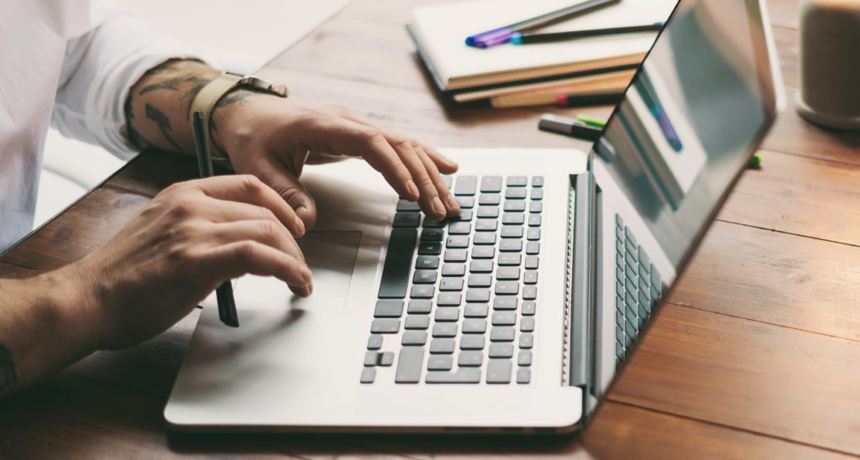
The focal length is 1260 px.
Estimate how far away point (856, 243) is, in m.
0.962
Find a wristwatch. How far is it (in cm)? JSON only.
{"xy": [218, 94], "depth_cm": 109.9}
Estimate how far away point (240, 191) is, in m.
0.932
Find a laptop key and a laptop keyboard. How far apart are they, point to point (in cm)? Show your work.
Laptop key: pixel (397, 263), depth ≈ 94.5 cm
Laptop keyboard: pixel (462, 287), depth ≈ 91.4 cm
Gap in the image plane ≈ 5.0 cm
Depth gap = 94.5 - 91.4 = 3.1 cm
Total distance = √(gap in the image plane² + depth gap²) = √(5.0² + 3.1²) = 5.9 cm
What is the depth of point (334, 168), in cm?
105.8
